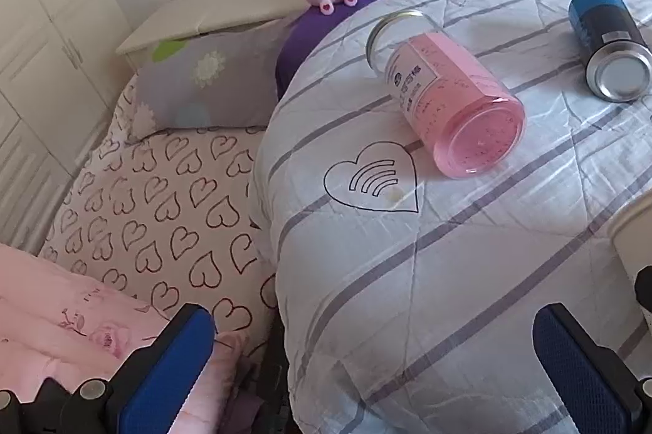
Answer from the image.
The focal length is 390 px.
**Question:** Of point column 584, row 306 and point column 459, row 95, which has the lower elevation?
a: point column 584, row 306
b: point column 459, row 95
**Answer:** a

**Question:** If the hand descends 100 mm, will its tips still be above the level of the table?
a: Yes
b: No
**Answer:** b

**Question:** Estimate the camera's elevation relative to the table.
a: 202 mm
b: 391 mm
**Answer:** a

